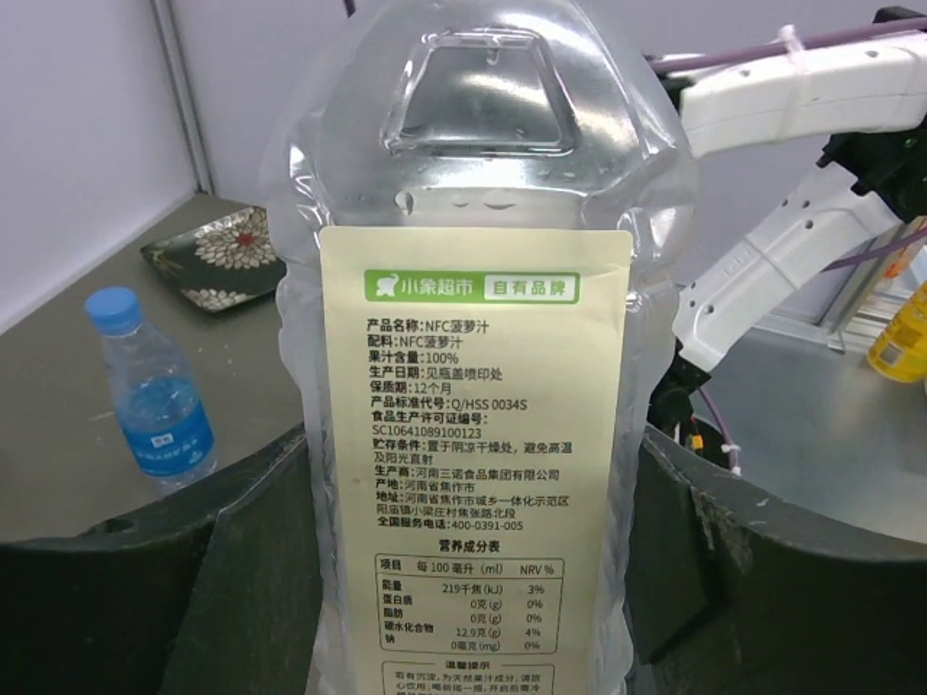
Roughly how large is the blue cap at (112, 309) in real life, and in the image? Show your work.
Physical size ≈ 3.5 cm
Edges: (106, 289), (121, 334)
Size in pixels = √((121 − 106)² + (334 − 289)²) = 47 px
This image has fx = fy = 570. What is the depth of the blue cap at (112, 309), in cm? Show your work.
Depth = focal length × physical size / size in pixels = 570 × 3.5 / 47 = 42.4 cm
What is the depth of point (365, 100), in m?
0.093
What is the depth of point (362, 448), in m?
0.102
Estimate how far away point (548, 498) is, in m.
0.104
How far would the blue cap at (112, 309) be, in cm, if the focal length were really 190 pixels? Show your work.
Depth = focal length × physical size / size in pixels = 190 × 3.5 / 47 = 14.1 cm
